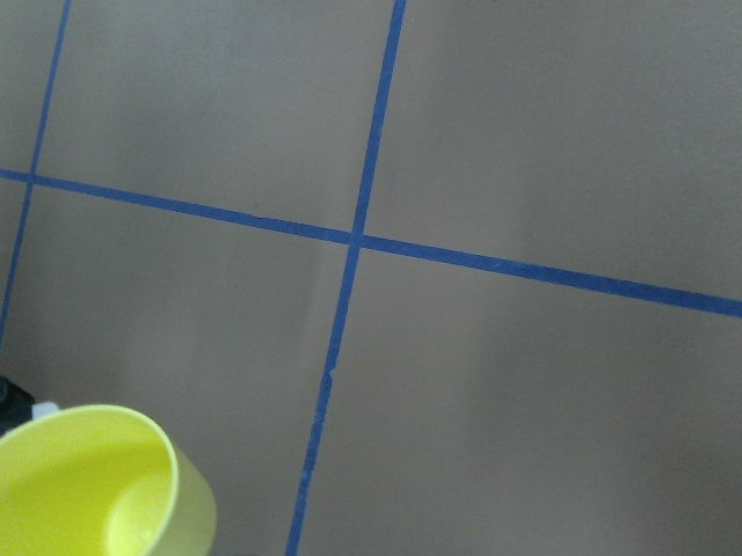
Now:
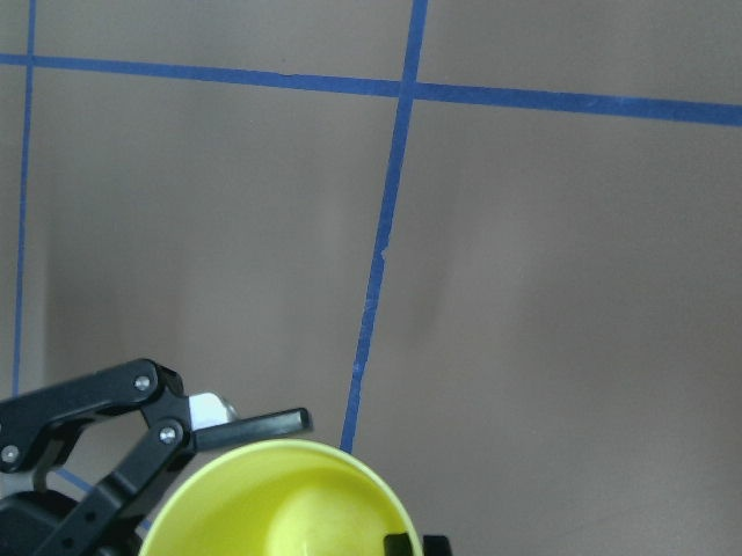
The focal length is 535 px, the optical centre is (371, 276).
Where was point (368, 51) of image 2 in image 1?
[326, 206]
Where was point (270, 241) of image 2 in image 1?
[234, 355]
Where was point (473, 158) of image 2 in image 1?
[407, 299]
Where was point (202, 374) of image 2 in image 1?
hidden
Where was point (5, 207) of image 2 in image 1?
out of view
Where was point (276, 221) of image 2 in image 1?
[240, 338]
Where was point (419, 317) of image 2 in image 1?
[359, 431]
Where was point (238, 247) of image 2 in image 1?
[204, 358]
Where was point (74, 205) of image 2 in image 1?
[56, 309]
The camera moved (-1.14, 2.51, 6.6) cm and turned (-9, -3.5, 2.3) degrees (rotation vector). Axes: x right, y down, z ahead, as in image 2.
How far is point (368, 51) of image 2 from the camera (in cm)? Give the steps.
In image 1: (326, 206)
Lens distortion: small
Corrected for the turn = (326, 206) rotated by (9, 3.5, -2.3) degrees = (353, 120)
Disparity in y = 120 - 51 = 69 px
Pixels from centre = 120 - 276 = -156 px
Depth = (focal length · move down - pixels from centre · move ahead) / disparity = (535 · 2.51 - (-156) · 6.6) / 69 = (1342.85 - (-1029.6)) / 69 = 2372.45 / 69 = 34.4 cm
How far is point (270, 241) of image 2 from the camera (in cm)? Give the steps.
In image 1: (234, 355)
Lens distortion: small
Corrected for the turn = (234, 355) rotated by (9, 3.5, -2.3) degrees = (271, 275)
Disparity in y = 275 - 241 = 34 px
Pixels from centre = 275 - 276 = -1 px
Depth = (focal length · move down - pixels from centre · move ahead) / disparity = (535 · 2.51 - (-1) · 6.6) / 34 = (1342.85 - (-6.6)) / 34 = 1349.45 / 34 = 39.7 cm
